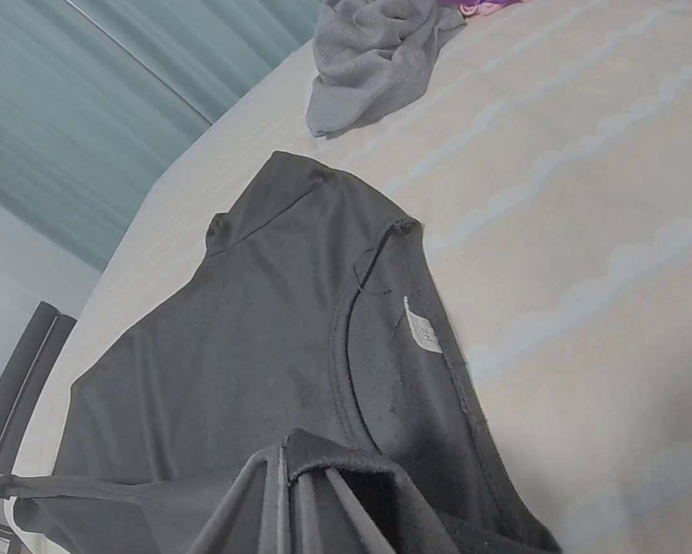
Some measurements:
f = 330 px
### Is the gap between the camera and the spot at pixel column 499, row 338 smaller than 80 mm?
nope

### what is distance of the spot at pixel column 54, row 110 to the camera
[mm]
1245 mm

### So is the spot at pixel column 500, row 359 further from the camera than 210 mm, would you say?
nope

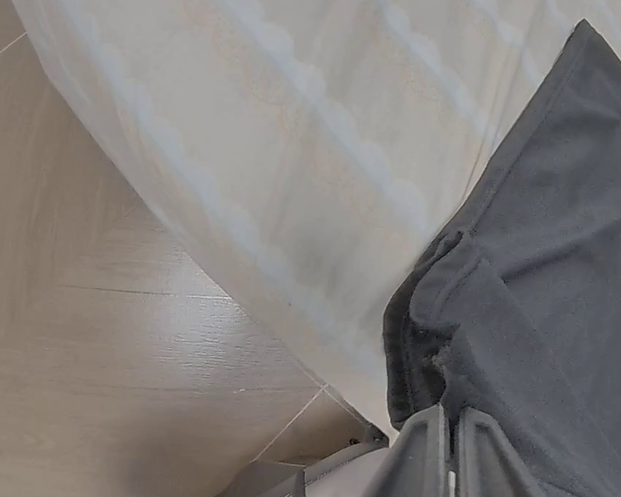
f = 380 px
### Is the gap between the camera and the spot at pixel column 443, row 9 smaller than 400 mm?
yep

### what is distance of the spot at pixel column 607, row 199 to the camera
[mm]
214 mm

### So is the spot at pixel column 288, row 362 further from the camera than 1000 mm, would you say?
nope

